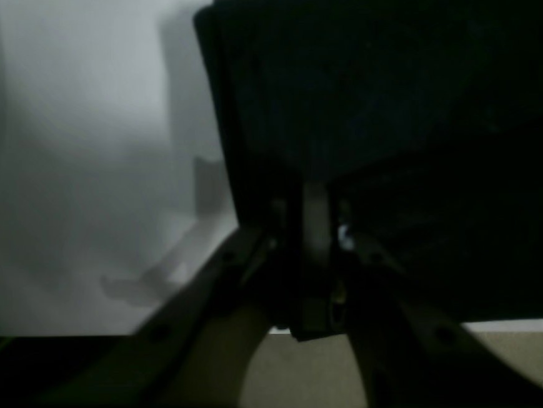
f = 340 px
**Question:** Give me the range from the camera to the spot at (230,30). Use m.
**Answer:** That's 0.153m.

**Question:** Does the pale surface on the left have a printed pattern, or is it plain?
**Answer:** It is plain, with only shadows falling across it.

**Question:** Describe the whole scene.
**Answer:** A dark, blurry gripper reaches up from the bottom of the view over a large, nearly black cloth. The cloth lies on a pale grey surface with shadows on its left side, and a strip of beige-grey shows beyond the surface's edge at the bottom. The lighting is dim.

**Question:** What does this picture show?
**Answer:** A dark gripper is over a very dark piece of fabric lying on a pale surface.

